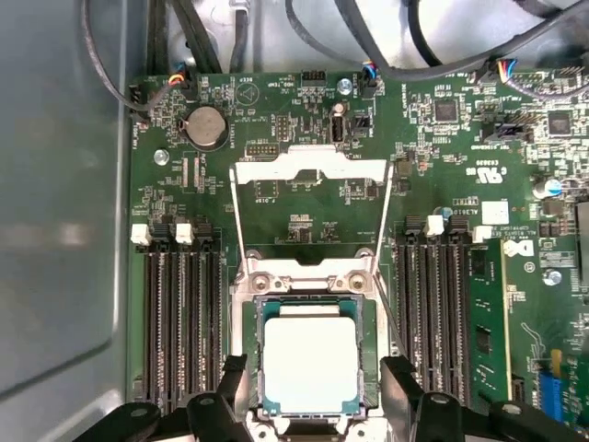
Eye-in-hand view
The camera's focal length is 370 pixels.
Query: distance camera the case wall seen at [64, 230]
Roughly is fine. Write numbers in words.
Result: Fourteen centimetres.
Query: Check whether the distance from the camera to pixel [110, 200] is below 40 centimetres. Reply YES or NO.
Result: YES.
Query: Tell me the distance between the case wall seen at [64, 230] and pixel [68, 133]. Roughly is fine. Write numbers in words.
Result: Four centimetres.
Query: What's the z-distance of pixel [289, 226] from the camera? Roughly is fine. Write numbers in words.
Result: Eighteen centimetres.
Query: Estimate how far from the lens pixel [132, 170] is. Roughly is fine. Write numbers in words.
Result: Nineteen centimetres.
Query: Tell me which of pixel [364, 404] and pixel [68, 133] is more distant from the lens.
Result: Pixel [364, 404].
